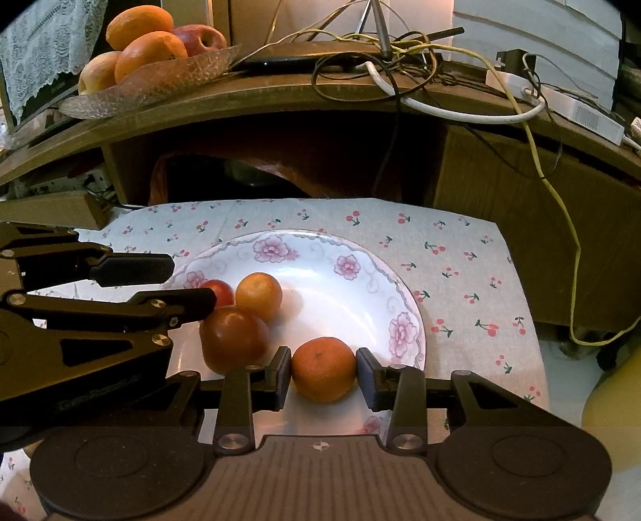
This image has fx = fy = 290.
- Which object, point column 563, row 319 or the orange mandarin located at column 323, row 368, has more distance to the camera?
- Point column 563, row 319.
- Does the cherry-print cloth located at column 460, row 256 or the white flower-rimmed plate located at column 405, row 332 sit farther from the camera?
- The cherry-print cloth.
- Guess how far point column 335, row 89 is from the lens. Roughly is fine. Write numbers in words.
- Two hundred eight millimetres.
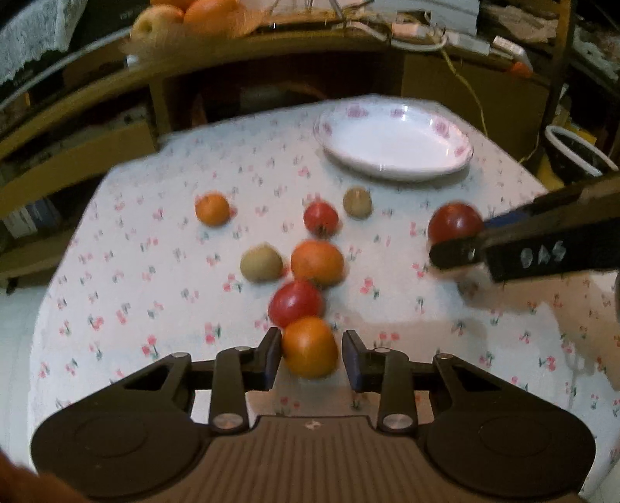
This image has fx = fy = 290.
- Which object, point column 426, row 305 or the orange located at column 309, row 346, has more distance to the camera?
- Point column 426, row 305.
- Does point column 343, row 276 or point column 235, row 371 sit farther from the camera?
- Point column 343, row 276.
- Guess how far point column 64, row 262 is from the lens. Roughly is fine. Write numbers in words.
- Two hundred seventeen millimetres.
